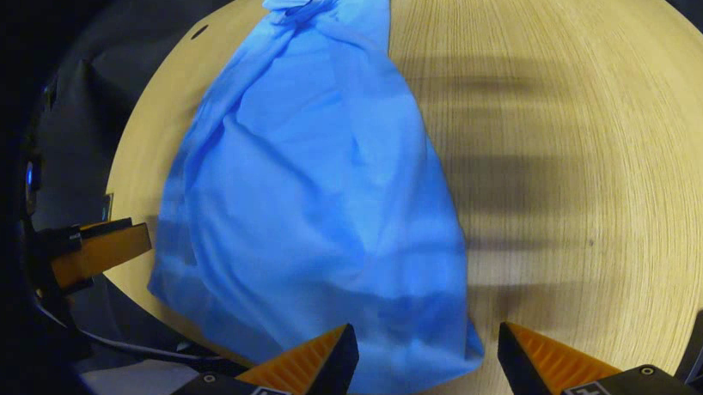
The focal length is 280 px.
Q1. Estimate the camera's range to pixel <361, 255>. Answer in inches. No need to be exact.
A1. 6 in or so.

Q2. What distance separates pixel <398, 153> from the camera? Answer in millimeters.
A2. Pixel <398, 153> sits about 159 mm away.

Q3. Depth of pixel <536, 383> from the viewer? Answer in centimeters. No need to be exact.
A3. Maybe 6 cm.

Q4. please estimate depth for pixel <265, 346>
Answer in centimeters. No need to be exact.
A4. It's roughly 18 cm from the lens.

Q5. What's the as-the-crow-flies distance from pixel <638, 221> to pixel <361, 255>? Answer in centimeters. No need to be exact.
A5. Approximately 18 cm.

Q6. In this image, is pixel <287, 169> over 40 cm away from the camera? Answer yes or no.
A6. no

